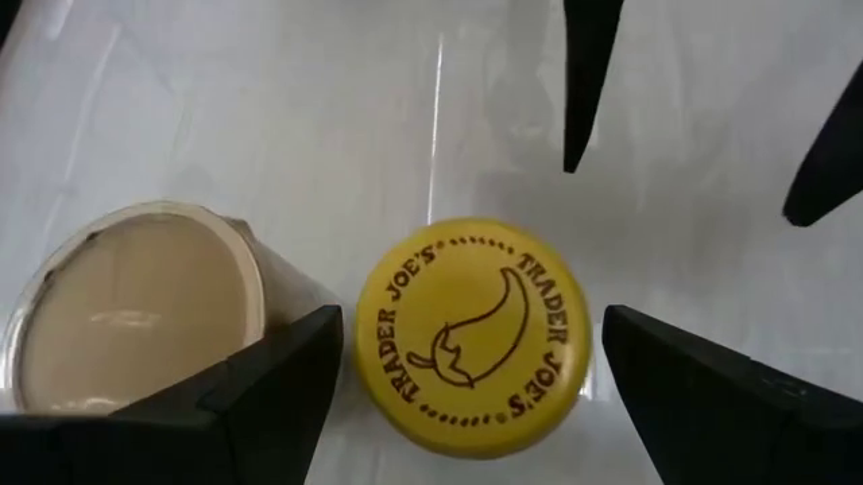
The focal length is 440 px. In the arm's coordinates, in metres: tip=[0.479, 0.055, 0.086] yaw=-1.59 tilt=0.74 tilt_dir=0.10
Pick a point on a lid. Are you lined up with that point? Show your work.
Lid: at (475, 324)
Where the gripper would land if it went straight down: (475, 322)
Gap right in the image ≈ 0.001 m
Gap up in the image ≈ -0.006 m
Image right, in the arm's axes = (cos(yaw), sin(yaw)) = (cos(-1.59), sin(-1.59)) = (-0.019, -1.000)
Image up, in the arm's axes = (-sin(yaw), cos(yaw)) = (1.000, -0.019)
Move = gap right × image right + gap up × image up = 0.001 × (-0.019, -1.000) + (-0.006) × (1.000, -0.019) = (-0.006, -0.001) m
Target = tip + move = (0.479, 0.055) + (-0.006, -0.001) = (0.473, 0.054) m
Distance to move = √((-0.006)² + (-0.001)²) = 0.006 m
Lined up (within 0.02 m)? 0.006 < 0.02, so yes
